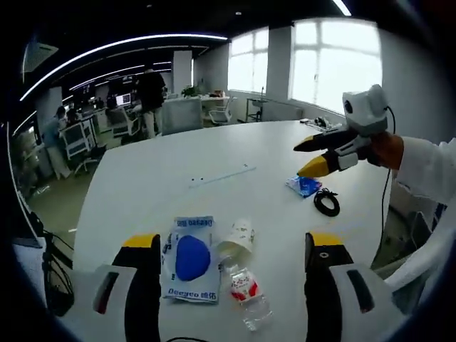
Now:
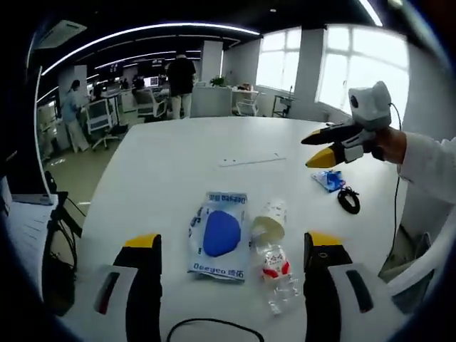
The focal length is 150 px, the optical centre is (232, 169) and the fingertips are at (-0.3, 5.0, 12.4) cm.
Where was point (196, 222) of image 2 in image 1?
[167, 249]
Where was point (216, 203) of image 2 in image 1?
[184, 228]
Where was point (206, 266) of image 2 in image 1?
[180, 291]
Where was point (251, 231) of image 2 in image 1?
[219, 254]
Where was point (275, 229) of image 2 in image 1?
[241, 251]
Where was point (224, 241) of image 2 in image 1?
[195, 265]
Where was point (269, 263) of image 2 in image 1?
[236, 286]
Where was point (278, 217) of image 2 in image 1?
[243, 239]
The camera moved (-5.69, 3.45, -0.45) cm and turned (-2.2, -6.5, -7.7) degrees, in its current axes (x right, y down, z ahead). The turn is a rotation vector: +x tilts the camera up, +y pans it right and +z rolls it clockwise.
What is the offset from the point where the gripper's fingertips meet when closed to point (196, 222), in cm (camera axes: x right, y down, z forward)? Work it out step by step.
Match in image 1: (167, 249)
Lens distortion: too large to triangulate
Depth by eye ≈ 31.2 cm
Right of the camera ≈ -8.1 cm
Down from the camera ≈ 11.8 cm
From the fingertips = (right, down, depth) − fingertips = (-8.1, 11.8, 31.2) − (-0.3, 5.0, 12.4) = (-7.8, 6.8, 18.8) cm
Is that point where the fingertips would close? no
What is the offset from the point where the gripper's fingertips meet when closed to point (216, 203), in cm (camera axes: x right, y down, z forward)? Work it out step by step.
Match in image 1: (184, 228)
Lens distortion: too large to triangulate
Depth by eye ≈ 35.2 cm
Right of the camera = (x − centre x) × depth ÷ focal length = (216 − 232) × 35.2 ÷ 150 = -3.8 cm
Down from the camera = (y − centre y) × depth ÷ focal length = (203 − 169) × 35.2 ÷ 150 = 8.0 cm
From the fingertips = (right, down, depth) − fingertips = (-3.8, 8.0, 35.2) − (-0.3, 5.0, 12.4) = (-3.5, 3.0, 22.8) cm
Is that point where the fingertips would close? no
